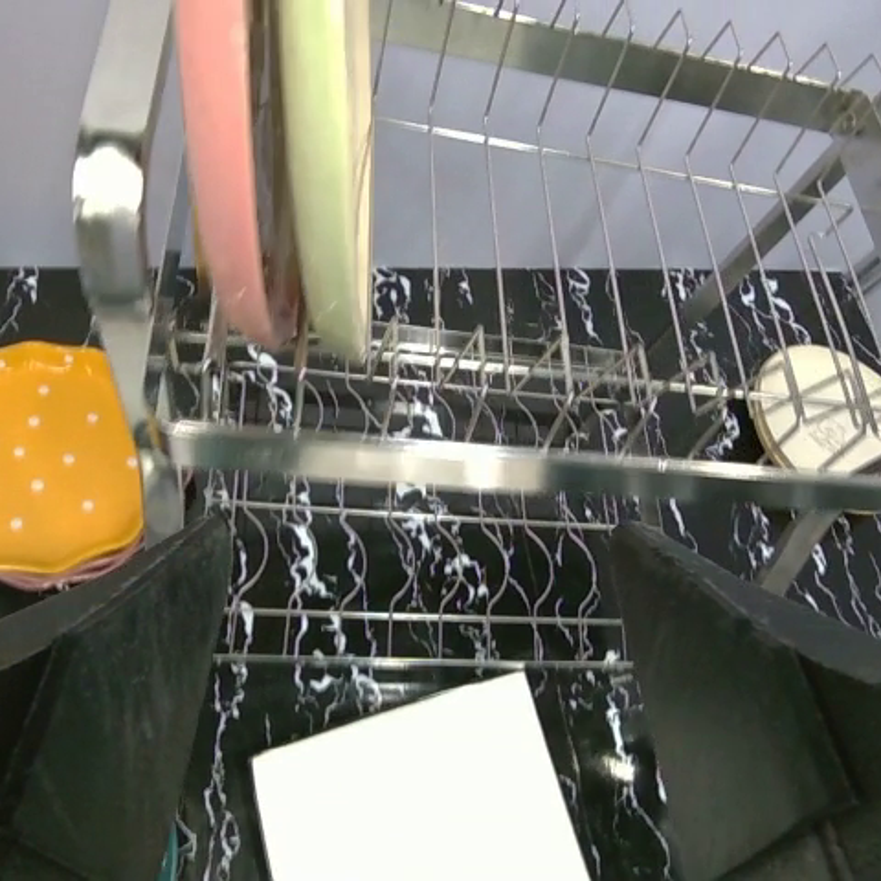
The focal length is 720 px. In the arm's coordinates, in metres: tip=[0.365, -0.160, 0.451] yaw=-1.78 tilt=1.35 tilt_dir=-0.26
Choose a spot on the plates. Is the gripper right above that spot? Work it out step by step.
Plates: at (296, 166)
Spot straight below the gripper: (291, 737)
Error right in the picture: about -0.037 m
Error up in the picture: about 0.087 m
Picture right, in the arm's axes = (cos(yaw), sin(yaw)) = (cos(-1.78), sin(-1.78)) = (-0.208, -0.978)
Picture up, in the arm's axes = (-sin(yaw), cos(yaw)) = (0.978, -0.208)
Move = error right * picture right + error up * picture up = -0.037 * (-0.208, -0.978) + 0.087 * (0.978, -0.208) = (0.093, 0.018) m
Goal = tip + move = (0.365, -0.160) + (0.093, 0.018) = (0.458, -0.142) m
Distance to move = sqrt(0.093^2 + 0.018^2) = 0.095 m
Lined up (within 0.02 m)? 0.095 >= 0.02, so no
